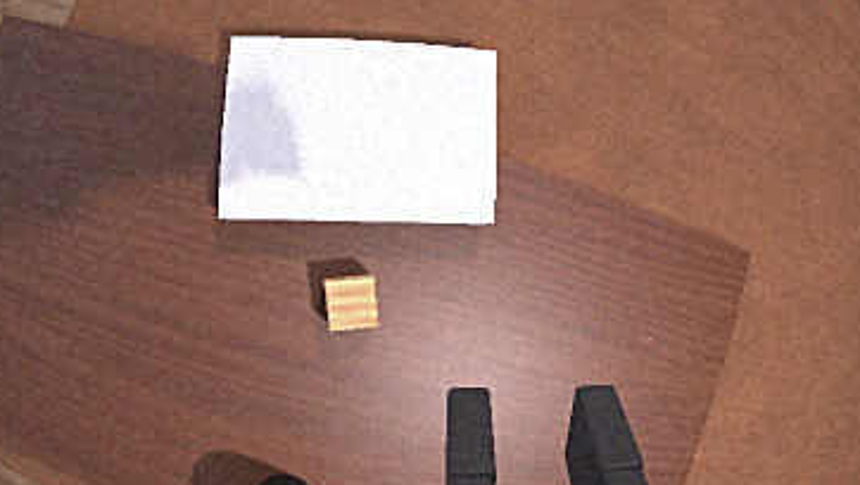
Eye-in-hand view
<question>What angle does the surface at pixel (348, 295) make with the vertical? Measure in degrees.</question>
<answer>~90 deg</answer>
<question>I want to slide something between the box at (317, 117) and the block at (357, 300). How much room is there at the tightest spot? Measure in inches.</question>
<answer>~1.2 inches</answer>
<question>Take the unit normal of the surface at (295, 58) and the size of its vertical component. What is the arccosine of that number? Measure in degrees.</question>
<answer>~0 deg</answer>
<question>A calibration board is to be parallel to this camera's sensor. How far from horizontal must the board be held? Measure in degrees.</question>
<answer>~10 deg</answer>
